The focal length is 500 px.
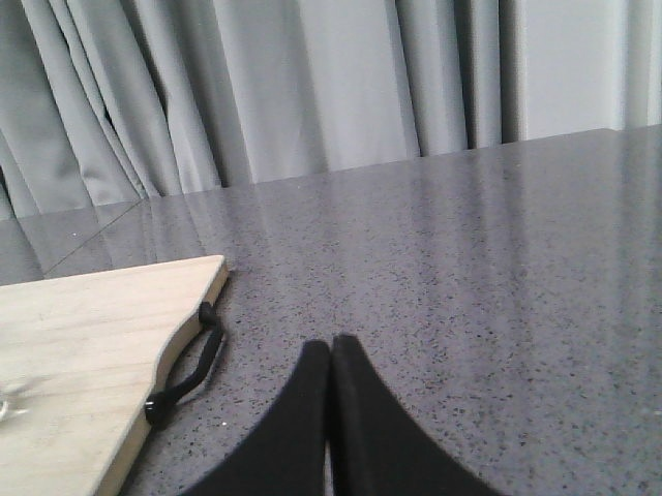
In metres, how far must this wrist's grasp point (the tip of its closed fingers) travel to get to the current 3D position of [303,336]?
0.206

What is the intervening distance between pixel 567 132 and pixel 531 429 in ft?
1.933

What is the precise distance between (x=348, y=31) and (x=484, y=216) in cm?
35.0

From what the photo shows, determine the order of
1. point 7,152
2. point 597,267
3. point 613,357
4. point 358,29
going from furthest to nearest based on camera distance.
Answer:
point 7,152, point 358,29, point 597,267, point 613,357

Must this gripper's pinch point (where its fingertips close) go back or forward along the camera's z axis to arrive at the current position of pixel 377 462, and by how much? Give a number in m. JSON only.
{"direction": "back", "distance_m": 0.049}

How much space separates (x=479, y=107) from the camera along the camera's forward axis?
704mm

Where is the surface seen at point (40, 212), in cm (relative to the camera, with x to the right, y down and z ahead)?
(-44.2, -3.7, 76.8)

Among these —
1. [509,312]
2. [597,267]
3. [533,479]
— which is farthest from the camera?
[597,267]

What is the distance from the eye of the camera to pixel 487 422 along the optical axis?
22.6cm

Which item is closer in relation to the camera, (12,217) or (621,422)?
(621,422)

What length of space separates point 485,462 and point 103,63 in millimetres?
675

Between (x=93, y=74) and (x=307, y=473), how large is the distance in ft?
2.424

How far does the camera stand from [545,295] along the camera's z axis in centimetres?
31.9

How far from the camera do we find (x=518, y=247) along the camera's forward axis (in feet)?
1.279

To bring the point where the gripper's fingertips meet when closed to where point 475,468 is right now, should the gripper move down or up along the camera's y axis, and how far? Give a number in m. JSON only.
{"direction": "down", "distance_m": 0.061}

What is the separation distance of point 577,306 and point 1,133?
770 mm

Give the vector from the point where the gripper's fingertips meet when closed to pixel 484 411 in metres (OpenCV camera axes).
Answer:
(0.067, 0.048, 0.115)

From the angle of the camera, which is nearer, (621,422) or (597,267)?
(621,422)

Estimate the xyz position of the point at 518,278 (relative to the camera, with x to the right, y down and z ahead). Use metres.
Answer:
(0.124, 0.028, 0.344)

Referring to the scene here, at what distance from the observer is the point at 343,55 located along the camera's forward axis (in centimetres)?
68.5

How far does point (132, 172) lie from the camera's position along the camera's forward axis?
741 mm

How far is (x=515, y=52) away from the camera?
68.1 cm

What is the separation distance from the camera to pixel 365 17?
26.03 inches

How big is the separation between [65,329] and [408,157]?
0.503m

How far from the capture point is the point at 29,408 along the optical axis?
0.860ft

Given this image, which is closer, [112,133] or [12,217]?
[112,133]

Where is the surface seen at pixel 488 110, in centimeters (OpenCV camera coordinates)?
(21.2, -17.6, 70.3)
